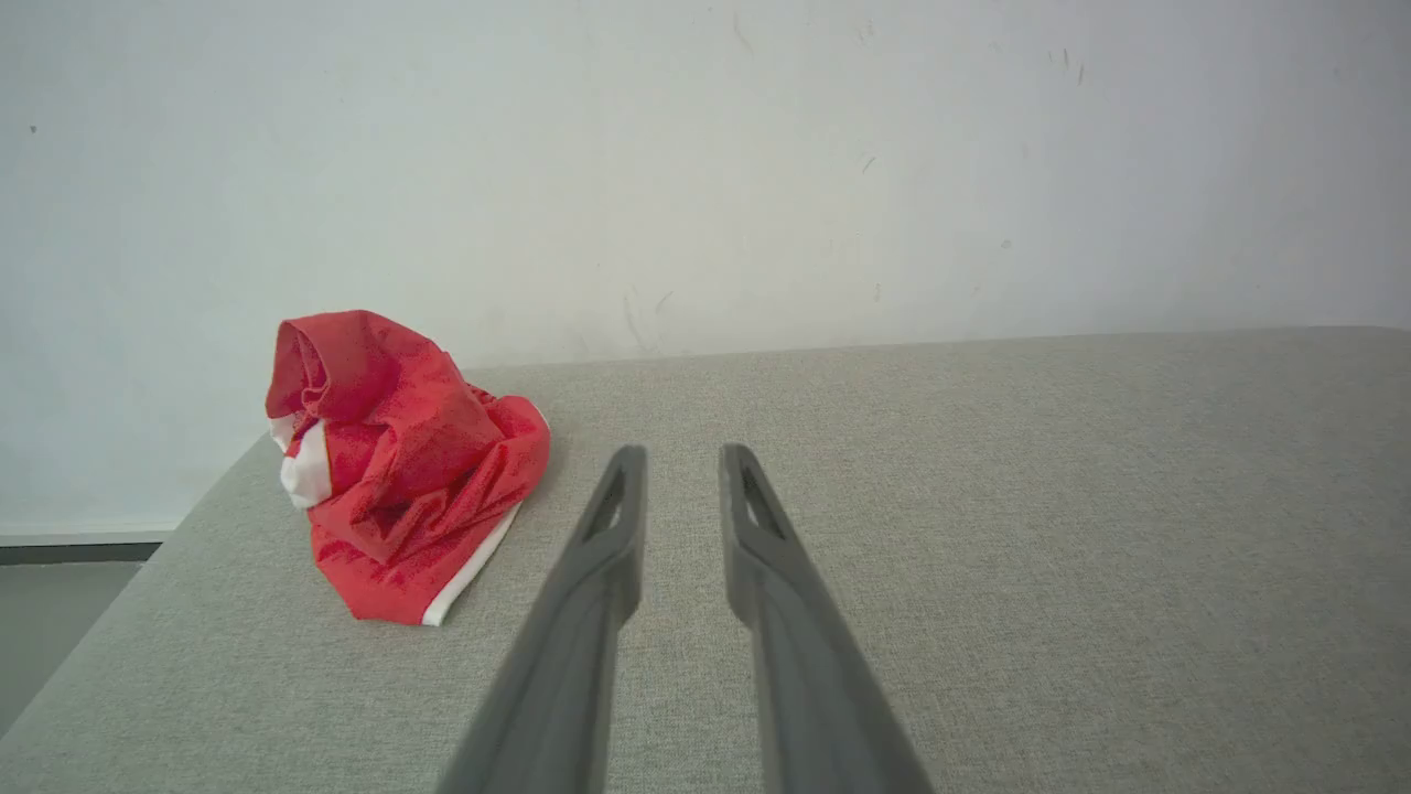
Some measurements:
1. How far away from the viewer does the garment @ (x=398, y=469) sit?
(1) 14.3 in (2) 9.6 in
2
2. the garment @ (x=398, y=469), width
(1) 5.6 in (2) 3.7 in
1
